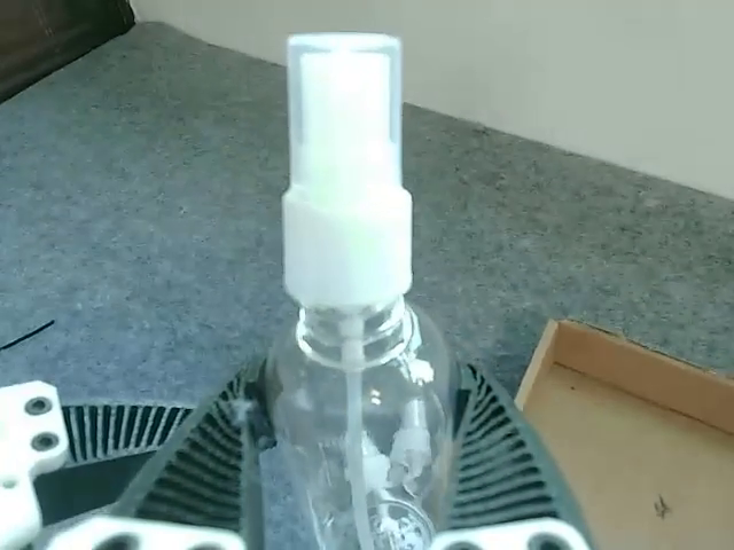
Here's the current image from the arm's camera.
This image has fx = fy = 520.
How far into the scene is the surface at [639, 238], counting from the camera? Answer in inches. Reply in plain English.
The estimated depth of the surface at [639, 238] from the camera is 14.7 inches.

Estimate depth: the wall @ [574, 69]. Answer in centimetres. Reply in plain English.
In camera coordinates, the wall @ [574, 69] has a depth of 39.6 centimetres.

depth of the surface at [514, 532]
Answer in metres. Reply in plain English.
Along the camera's viewing axis, the surface at [514, 532] is 0.074 metres out.

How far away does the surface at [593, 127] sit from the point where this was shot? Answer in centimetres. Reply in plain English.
Looking through the camera, the surface at [593, 127] is about 41.8 centimetres away.

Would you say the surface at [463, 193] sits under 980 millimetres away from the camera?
yes

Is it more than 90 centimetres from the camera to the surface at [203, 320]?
no

